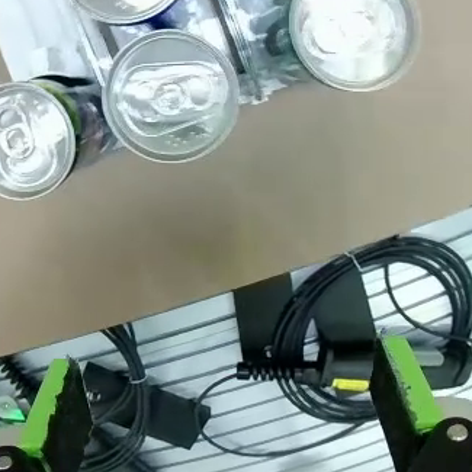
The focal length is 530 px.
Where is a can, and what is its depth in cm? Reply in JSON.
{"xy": [172, 86], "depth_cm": 19.4}
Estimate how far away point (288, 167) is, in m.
0.347
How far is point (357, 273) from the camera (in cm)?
50.8
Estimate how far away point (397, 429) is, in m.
0.109
